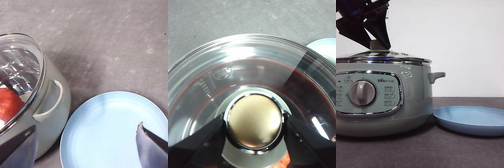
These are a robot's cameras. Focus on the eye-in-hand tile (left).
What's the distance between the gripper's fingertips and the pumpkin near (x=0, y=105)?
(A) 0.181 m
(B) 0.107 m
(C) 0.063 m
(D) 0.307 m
(D) 0.307 m
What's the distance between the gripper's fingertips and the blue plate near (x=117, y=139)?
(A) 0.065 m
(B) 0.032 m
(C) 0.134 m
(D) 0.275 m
(D) 0.275 m
